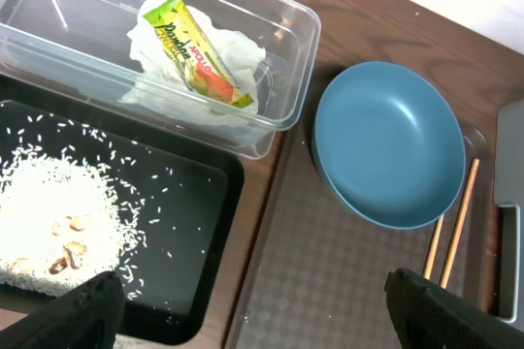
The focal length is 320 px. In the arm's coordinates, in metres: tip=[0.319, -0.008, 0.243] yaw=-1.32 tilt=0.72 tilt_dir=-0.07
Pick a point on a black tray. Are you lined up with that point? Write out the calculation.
Black tray: pixel (165, 314)
Going straight down, the gripper lands at: (187, 257)
Gap right in the picture ~ -0.019 m
Gap up in the picture ~ -0.056 m
Picture right, in the arm's axes = (cos(yaw), sin(yaw)) = (cos(-1.32), sin(-1.32)) = (0.248, -0.969)
Picture up, in the arm's axes = (-sin(yaw), cos(yaw)) = (0.969, 0.248)
Move = gap right * picture right + gap up * picture up = -0.019 * (0.248, -0.969) + (-0.056) * (0.969, 0.248) = (-0.059, 0.005) m
Target = tip + move = (0.319, -0.008) + (-0.059, 0.005) = (0.260, -0.003) m
Distance to move = sqrt((-0.059)**2 + 0.005**2) = 0.059 m
Lined up (within 0.02 m)? 0.059 >= 0.02, so no
